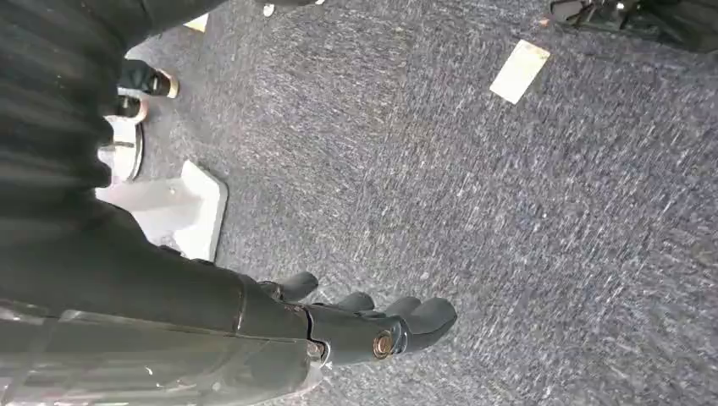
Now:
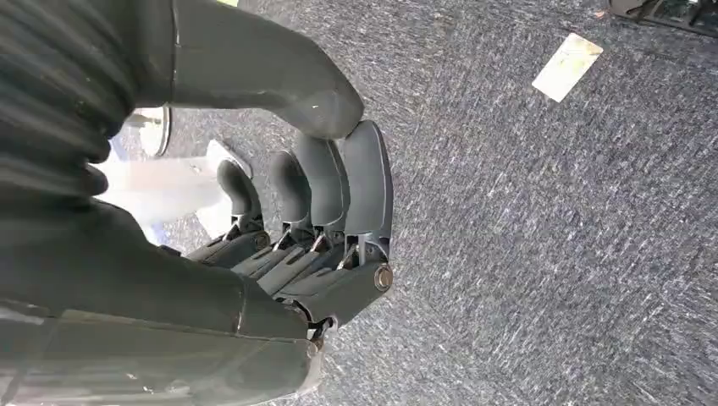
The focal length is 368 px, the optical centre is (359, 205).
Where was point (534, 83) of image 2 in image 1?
[491, 87]
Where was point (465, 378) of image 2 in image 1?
[449, 375]
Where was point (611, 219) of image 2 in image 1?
[571, 209]
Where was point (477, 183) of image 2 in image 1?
[446, 185]
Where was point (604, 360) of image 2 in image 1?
[576, 343]
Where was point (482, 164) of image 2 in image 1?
[450, 166]
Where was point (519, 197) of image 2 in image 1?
[486, 195]
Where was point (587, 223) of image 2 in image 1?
[549, 214]
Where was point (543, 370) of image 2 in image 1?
[521, 359]
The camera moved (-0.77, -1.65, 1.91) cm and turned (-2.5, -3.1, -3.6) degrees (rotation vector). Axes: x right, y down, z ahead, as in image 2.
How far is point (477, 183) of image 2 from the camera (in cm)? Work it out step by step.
In image 1: (446, 185)
Lens distortion: small
Without the rotation = (446, 185) rotated by (2.5, 3.1, 3.6) degrees = (469, 175)
Parallax in x = 469 - 477 = -8 px, too small to triangulate
Depth ≈ 64.6 cm
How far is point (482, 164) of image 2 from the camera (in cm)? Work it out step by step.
In image 1: (450, 166)
Lens distortion: small
Without the rotation = (450, 166) rotated by (2.5, 3.1, 3.6) degrees = (475, 156)
Parallax in y = 156 - 164 = -8 px, too small to triangulate
Depth ≈ 63.9 cm
